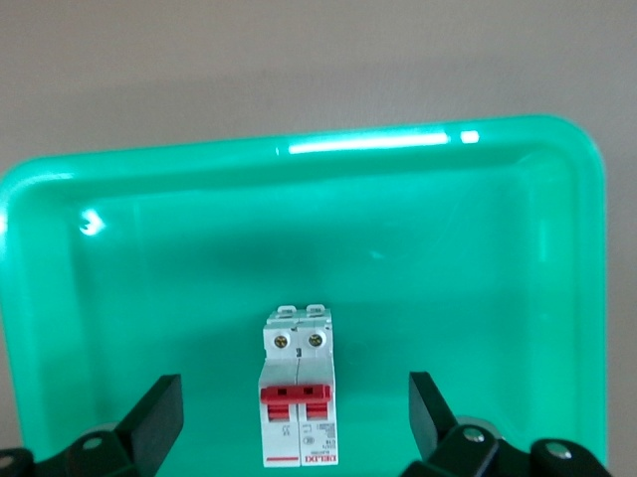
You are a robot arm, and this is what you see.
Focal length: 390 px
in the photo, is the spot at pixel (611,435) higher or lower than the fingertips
Lower.
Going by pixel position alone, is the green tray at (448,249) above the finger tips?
Yes.
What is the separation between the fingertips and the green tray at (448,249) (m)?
0.125 metres.
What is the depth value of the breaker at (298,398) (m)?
0.178 metres.
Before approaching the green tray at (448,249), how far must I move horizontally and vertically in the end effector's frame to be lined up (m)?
Right: 0.089 metres, up: 0.045 metres.
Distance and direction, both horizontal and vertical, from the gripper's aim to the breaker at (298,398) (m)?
Right: 0.000 metres, down: 0.016 metres.
